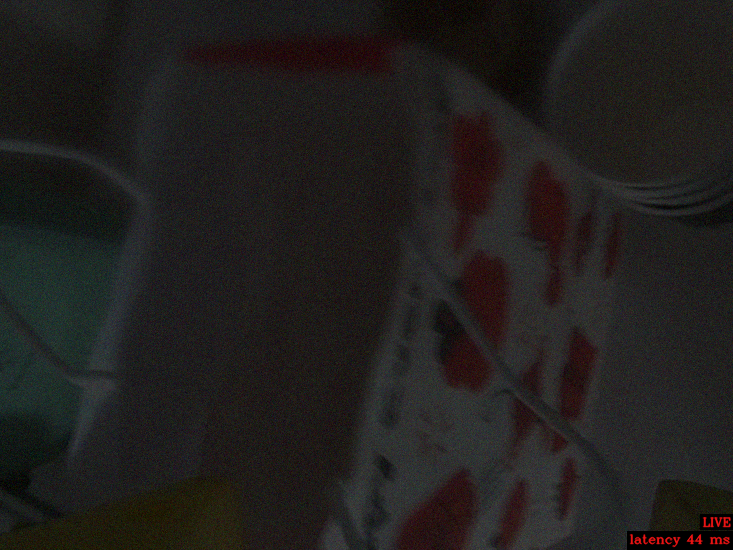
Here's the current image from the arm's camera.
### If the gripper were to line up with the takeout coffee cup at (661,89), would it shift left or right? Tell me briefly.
From the hand's current position, the takeout coffee cup at (661,89) is to the right.

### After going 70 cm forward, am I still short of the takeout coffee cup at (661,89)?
No.

